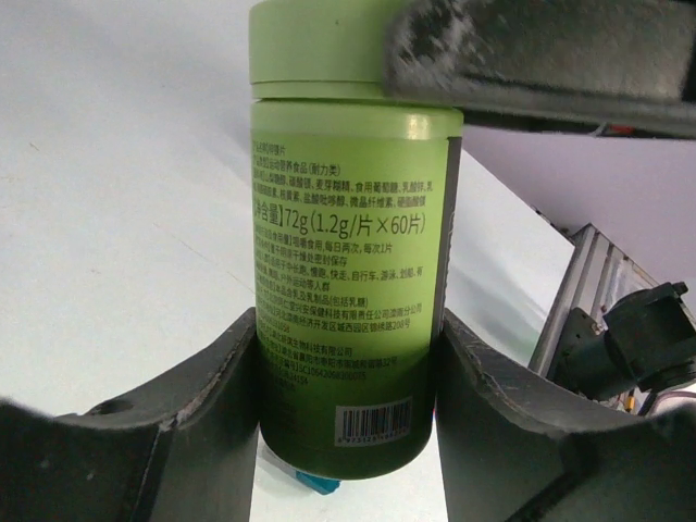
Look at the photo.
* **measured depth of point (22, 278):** 32.9 cm
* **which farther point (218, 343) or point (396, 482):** point (396, 482)
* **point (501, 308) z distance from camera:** 53.0 cm
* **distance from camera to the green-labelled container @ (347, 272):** 9.7 cm
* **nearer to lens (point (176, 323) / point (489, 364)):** point (489, 364)
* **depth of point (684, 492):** 3.9 cm
